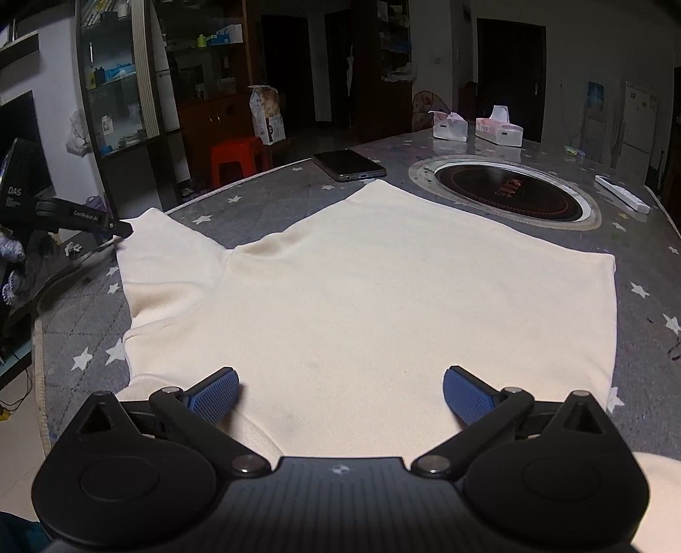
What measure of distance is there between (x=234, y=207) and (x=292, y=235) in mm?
144

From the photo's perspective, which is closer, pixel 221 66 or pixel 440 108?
pixel 221 66

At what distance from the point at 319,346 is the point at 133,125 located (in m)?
1.743

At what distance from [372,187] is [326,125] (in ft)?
16.229

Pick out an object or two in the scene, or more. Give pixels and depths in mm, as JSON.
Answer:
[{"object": "phone", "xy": [349, 166], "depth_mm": 451}, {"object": "cream sweater", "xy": [362, 289], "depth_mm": 216}, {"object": "table", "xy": [264, 199], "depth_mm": 385}]

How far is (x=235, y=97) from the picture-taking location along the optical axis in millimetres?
1872

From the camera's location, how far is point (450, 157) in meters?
0.539

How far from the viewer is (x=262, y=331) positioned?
0.188 m

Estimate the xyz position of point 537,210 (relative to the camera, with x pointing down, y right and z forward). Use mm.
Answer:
(-110, 258, 345)

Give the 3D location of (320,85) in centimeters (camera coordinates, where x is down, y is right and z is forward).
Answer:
(-333.0, -31.8, 423.6)

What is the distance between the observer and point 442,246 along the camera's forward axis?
10.11 inches

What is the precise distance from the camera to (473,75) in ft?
11.639

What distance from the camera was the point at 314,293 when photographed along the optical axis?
8.45 inches

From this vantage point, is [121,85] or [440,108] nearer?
[121,85]

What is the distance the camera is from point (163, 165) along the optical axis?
152.8 cm

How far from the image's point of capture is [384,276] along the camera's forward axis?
22.7cm

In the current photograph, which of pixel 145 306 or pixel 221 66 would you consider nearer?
pixel 145 306

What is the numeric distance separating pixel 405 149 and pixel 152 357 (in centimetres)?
59.2
